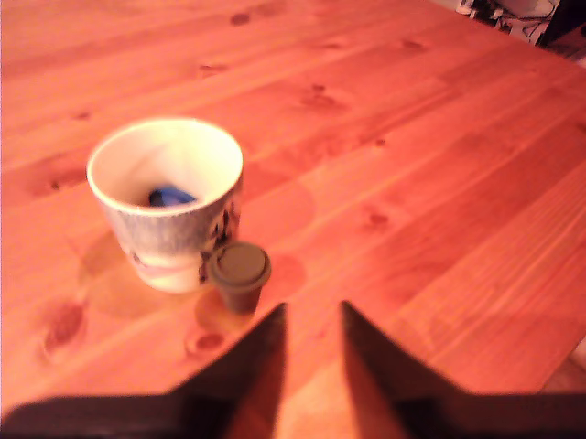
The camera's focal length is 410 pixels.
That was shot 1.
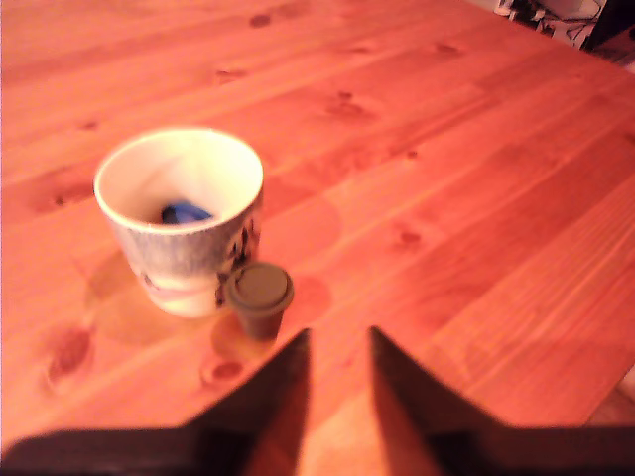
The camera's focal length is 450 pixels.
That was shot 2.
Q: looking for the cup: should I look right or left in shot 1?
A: Left
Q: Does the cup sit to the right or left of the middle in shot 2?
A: Left
